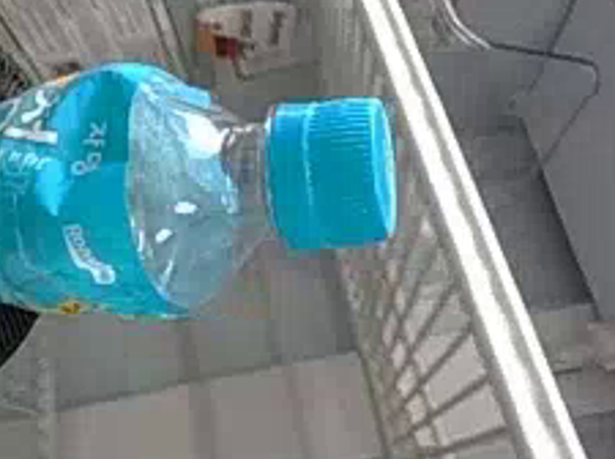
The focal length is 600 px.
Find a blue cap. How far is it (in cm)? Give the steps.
Location: (329, 146)
Edges: (325, 103), (336, 247)
Size in the image = sqrt((336 - 325)**2 + (247 - 103)**2) = 144 px
True size ~ 2.9 cm
Depth = focal length * true size / size in the image = 600 * 2.9 / 144 = 12.1 cm
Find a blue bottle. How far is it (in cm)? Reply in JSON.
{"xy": [94, 198], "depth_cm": 11.2}
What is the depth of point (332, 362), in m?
0.511
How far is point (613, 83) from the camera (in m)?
0.419
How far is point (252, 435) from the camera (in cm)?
49.5
